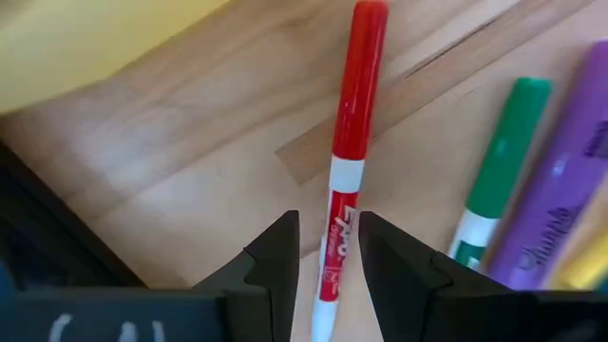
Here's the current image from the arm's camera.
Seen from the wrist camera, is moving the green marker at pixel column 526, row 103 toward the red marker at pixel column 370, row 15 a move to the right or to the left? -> left
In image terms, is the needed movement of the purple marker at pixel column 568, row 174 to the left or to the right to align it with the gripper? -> left
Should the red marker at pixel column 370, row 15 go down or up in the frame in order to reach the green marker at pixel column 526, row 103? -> down
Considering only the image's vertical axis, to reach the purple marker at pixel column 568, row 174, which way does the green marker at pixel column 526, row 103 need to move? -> down
